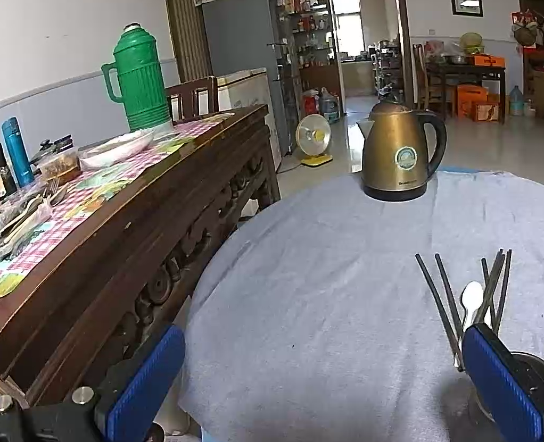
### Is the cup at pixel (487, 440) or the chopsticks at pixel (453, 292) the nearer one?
The cup.

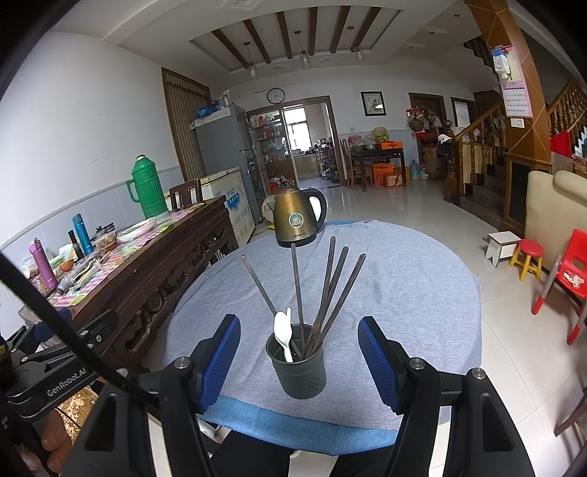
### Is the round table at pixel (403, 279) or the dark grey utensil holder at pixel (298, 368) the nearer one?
The dark grey utensil holder.

